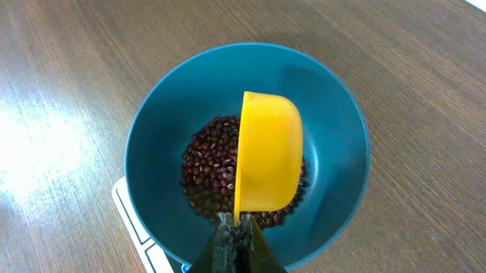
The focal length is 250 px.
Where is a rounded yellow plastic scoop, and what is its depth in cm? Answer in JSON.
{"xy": [270, 123], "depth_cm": 10.6}
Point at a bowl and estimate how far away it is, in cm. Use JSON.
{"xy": [196, 94], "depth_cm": 22.8}
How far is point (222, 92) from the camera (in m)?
0.240
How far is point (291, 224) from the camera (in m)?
0.200
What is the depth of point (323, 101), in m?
0.194
